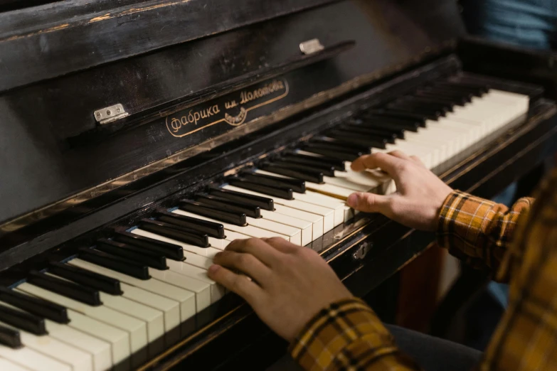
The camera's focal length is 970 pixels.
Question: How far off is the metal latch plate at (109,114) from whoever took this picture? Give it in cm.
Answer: 110.6cm, roughly.

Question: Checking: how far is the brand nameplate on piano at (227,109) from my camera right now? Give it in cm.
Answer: Roughly 125.5cm.

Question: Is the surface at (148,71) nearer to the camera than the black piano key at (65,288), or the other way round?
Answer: The black piano key at (65,288).

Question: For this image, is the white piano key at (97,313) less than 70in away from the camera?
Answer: yes

